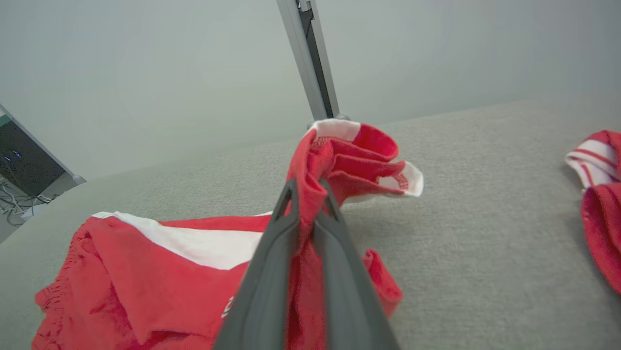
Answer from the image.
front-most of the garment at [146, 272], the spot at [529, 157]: The garment at [146, 272]
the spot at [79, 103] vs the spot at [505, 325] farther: The spot at [79, 103]
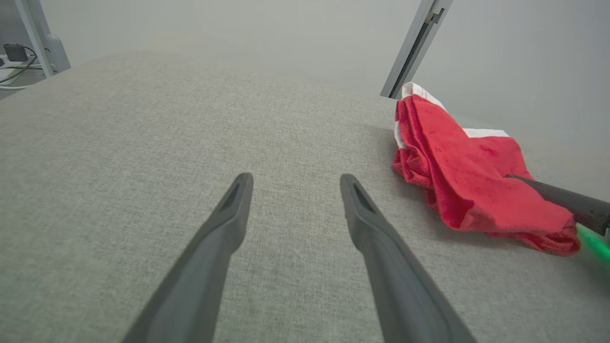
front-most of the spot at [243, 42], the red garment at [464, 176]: The red garment at [464, 176]
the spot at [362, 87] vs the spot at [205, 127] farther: The spot at [362, 87]
